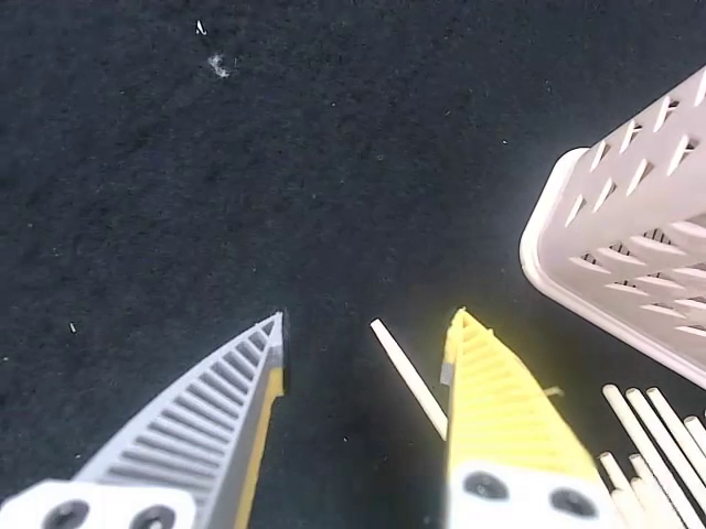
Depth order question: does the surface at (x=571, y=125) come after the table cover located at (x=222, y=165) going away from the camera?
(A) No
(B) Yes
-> B
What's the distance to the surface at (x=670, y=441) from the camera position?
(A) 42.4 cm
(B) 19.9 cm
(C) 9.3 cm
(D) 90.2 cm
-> B
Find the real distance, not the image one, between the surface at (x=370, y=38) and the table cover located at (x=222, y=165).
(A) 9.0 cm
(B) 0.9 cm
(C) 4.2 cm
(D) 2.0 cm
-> A
